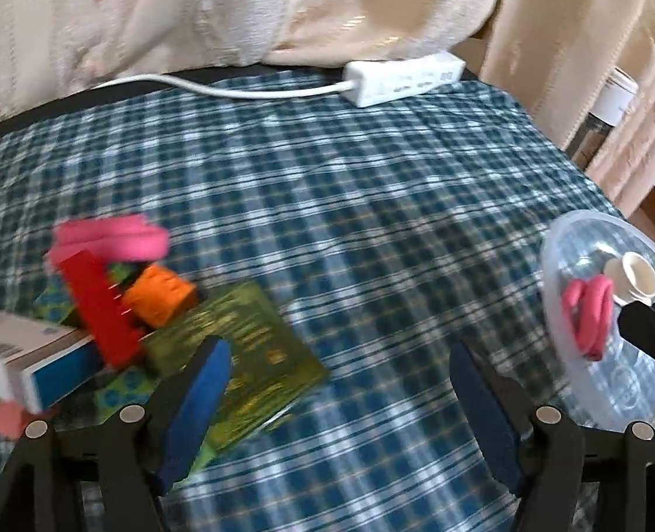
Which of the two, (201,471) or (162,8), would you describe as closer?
(201,471)

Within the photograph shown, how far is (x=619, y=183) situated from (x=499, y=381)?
1.337 m

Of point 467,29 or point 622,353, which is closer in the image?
point 622,353

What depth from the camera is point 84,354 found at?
5.66 inches

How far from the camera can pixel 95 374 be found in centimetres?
16.5

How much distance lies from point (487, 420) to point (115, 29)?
43.5 centimetres

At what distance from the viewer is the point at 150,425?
0.073 metres

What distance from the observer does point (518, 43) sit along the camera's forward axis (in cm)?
44.7

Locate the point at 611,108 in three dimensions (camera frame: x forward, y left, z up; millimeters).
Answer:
(444, -503, 271)

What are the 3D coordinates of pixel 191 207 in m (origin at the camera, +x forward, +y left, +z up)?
(0.245, 0.099, 0.041)

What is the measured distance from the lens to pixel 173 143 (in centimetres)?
28.4

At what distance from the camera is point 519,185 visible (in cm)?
31.6

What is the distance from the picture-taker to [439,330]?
21.3cm

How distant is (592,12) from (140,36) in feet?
1.964

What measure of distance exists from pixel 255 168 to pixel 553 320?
9.56 inches

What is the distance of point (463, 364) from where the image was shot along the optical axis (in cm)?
9.9

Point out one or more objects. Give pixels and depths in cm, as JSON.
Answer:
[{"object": "white power strip", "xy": [405, 81], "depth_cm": 36.4}]

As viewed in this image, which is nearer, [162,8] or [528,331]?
[528,331]
